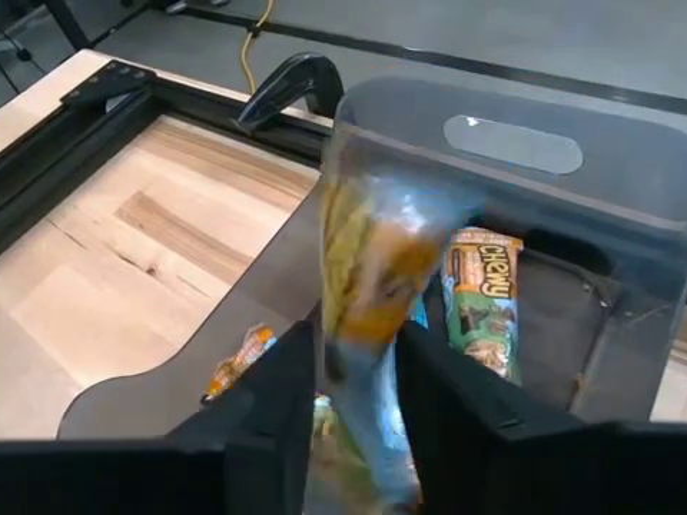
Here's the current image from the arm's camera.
Operator: From the camera's view, to reach the translucent bin at pixel (x=646, y=170), which way must the green-wrapped bar travel horizontally?
Robot: right
Operator: with the green-wrapped bar as reference, is the translucent bin at pixel (x=646, y=170) up or down in the image
Robot: up
Operator: do the fingertips overshoot the translucent bin at pixel (x=646, y=170) when the gripper goes 20 centimeters forward? True or false?
Robot: true
